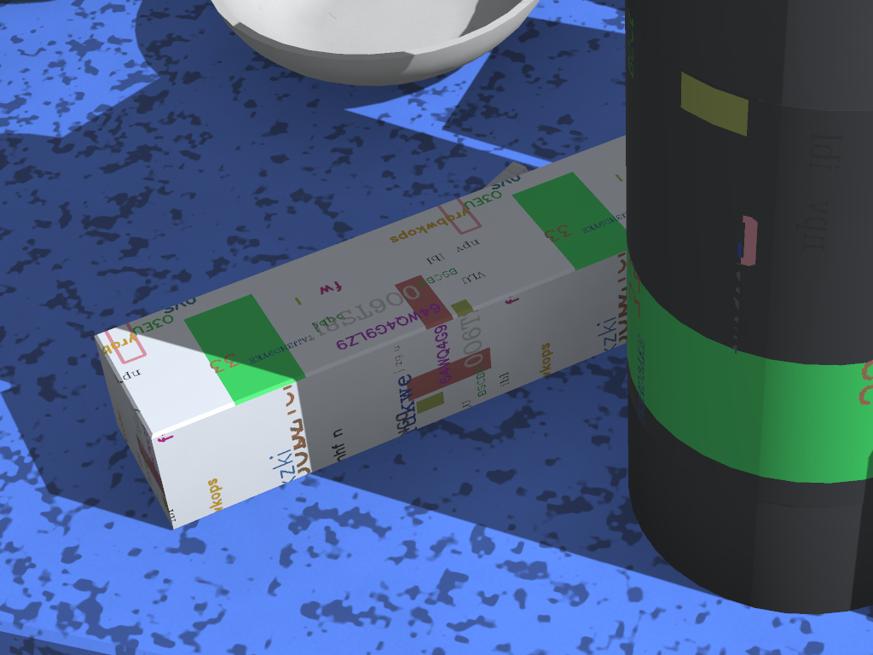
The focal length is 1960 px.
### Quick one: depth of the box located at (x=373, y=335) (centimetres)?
51.4

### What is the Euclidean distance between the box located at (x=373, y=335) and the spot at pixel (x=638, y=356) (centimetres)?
8.0

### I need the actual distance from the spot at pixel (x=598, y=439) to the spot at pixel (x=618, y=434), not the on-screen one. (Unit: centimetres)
0.6

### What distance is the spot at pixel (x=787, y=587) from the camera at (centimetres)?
47.7

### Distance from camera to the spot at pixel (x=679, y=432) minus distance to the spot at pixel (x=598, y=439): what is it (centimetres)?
-7.0

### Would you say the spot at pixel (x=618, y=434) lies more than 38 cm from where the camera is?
Yep

